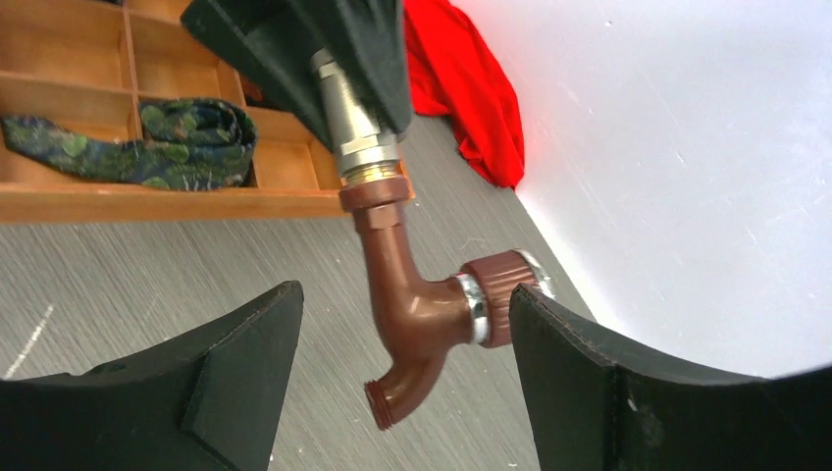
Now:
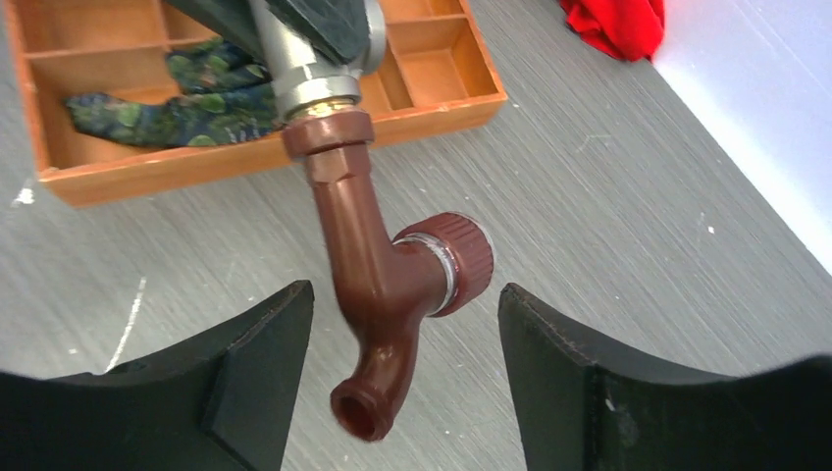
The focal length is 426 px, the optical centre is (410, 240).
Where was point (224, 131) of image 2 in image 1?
[180, 179]
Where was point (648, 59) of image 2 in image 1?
[512, 188]
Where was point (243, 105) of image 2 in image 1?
[206, 160]
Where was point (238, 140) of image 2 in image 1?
[191, 189]
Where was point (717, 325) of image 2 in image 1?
hidden
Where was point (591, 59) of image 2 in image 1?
[473, 180]
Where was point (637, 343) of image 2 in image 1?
[499, 411]
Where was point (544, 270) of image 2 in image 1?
hidden
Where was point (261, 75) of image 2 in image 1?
[227, 138]
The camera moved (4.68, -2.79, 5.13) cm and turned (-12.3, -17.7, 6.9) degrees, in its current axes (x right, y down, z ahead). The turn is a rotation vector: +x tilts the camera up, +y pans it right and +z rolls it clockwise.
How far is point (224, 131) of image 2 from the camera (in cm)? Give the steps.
In image 1: (180, 179)
Lens distortion: small
Without the rotation = (180, 179) rotated by (12.3, 17.7, -6.9) degrees = (313, 113)
Disparity in x = 313 − 224 = 89 px
Pixels from centre = 313 − 410 = -97 px
Depth = (focal length × move right − pixels from centre × move ahead) / disparity = (426 × 4.68 − (-97) × 5.13) / 89 = (1993.68 − (-497.61)) / 89 = 2491.29 / 89 = 28.0 cm
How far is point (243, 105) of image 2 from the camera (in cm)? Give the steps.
In image 1: (206, 160)
Lens distortion: small
Without the rotation = (206, 160) rotated by (12.3, 17.7, -6.9) degrees = (331, 89)
Disparity in x = 331 − 243 = 88 px
Pixels from centre = 331 − 410 = -79 px
Depth = (focal length × move right − pixels from centre × move ahead) / disparity = (426 × 4.68 − (-79) × 5.13) / 88 = (1993.68 − (-405.27)) / 88 = 2398.95 / 88 = 27.3 cm
